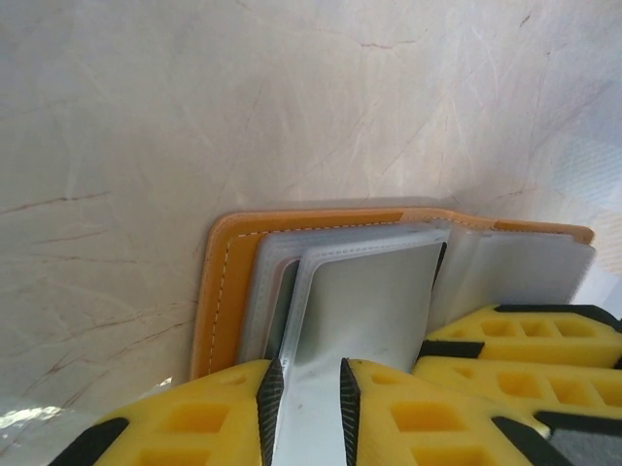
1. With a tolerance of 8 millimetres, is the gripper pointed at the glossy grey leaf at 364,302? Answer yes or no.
No.
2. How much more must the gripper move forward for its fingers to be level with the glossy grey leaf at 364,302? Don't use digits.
Thirteen millimetres.
